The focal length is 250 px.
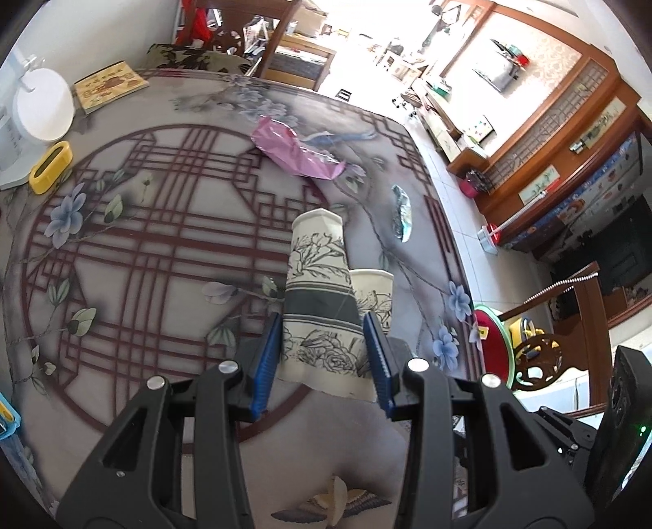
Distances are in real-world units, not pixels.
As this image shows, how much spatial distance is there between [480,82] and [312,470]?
12.339ft

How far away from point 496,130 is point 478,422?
10.150 ft

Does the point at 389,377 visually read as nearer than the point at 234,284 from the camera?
Yes

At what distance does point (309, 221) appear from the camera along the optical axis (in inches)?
4.73

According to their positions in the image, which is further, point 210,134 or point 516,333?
point 516,333

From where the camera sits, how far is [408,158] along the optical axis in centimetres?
50.1

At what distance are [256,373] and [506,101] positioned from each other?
3256mm

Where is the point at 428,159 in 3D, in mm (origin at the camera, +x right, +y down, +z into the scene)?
(1048, -974, 2252)

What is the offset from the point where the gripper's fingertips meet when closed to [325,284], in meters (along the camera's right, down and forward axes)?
(0.001, -0.022, -0.023)

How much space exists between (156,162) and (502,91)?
3318 mm

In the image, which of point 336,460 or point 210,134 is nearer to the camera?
point 336,460

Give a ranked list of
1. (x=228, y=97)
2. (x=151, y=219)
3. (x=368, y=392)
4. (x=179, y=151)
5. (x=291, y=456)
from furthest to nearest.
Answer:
(x=228, y=97) → (x=179, y=151) → (x=151, y=219) → (x=291, y=456) → (x=368, y=392)

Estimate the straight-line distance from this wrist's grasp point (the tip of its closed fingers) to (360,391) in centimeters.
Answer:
4.5

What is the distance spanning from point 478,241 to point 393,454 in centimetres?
214.3

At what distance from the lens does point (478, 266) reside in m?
1.724

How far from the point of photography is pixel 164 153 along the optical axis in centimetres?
27.7

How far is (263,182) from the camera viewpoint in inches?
12.39

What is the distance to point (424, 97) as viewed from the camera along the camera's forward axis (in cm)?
273.3

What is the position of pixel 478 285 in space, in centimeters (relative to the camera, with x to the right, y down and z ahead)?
(115.1, 22.4, 161.6)

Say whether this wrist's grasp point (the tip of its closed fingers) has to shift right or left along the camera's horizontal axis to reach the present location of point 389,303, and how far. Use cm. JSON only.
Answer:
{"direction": "right", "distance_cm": 3.9}

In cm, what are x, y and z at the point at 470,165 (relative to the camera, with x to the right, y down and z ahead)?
(155.7, -95.9, 221.5)

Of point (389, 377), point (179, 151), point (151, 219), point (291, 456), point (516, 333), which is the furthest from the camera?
point (516, 333)

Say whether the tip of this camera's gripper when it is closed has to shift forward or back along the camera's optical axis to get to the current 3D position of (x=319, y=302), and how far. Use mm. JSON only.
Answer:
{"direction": "back", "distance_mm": 25}

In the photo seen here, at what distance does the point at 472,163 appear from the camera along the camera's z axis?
2193mm

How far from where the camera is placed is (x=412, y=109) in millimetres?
2793

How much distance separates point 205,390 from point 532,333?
7.310 ft

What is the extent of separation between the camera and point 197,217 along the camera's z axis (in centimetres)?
25.6
